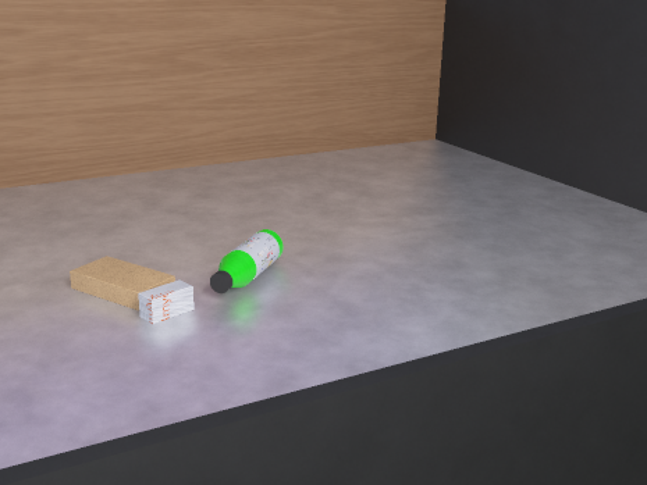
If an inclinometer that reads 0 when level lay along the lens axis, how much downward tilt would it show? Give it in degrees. 21°
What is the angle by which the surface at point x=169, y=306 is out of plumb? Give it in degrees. 0°
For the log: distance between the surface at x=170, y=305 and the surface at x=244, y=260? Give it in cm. 13.4 cm
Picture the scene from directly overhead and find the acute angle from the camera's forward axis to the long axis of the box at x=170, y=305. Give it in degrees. 44°
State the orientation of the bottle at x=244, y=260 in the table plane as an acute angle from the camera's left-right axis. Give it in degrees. 70°
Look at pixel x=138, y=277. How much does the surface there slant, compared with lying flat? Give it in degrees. 0°
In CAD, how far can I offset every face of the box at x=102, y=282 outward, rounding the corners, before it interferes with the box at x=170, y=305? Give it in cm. 1.5 cm
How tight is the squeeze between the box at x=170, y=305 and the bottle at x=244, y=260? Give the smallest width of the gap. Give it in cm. 3.8 cm
